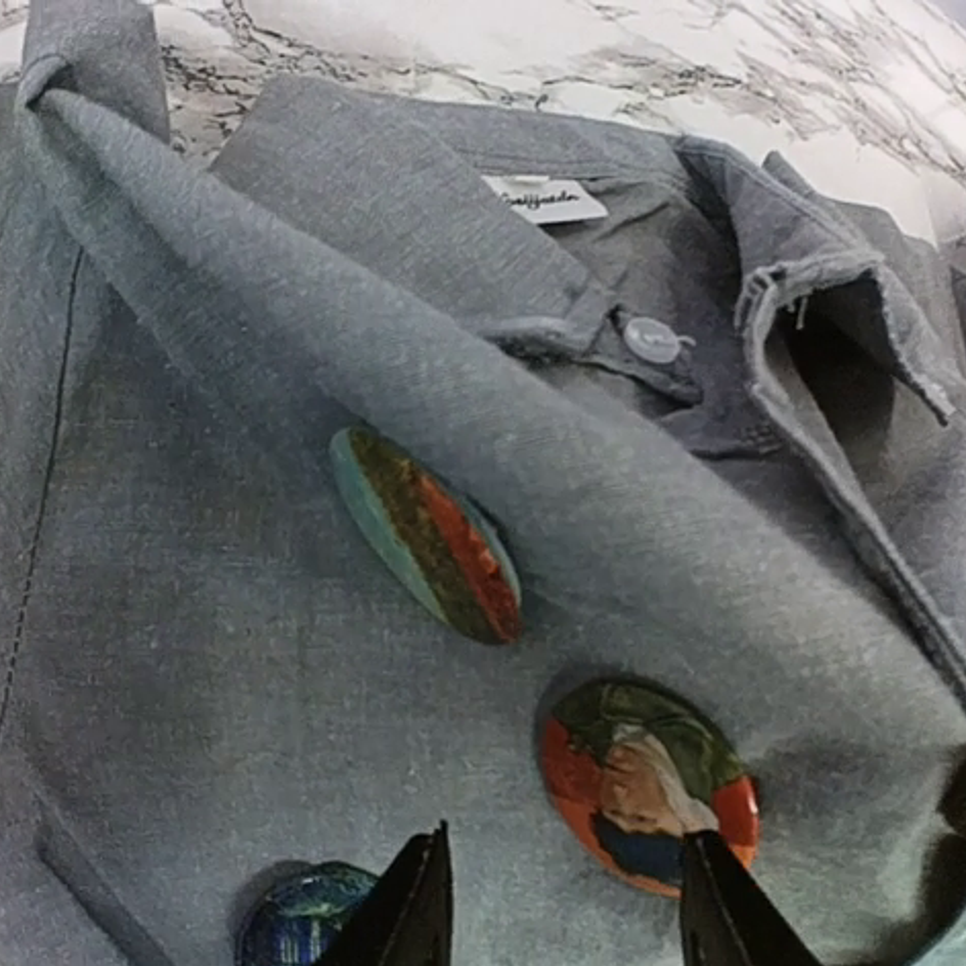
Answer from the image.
Left/right direction to push the garment at <170, 686> to the white label at <543, 199>: right.
Looking at the image, the garment at <170, 686> is positioned relative to the white label at <543, 199> in this vertical direction: down.
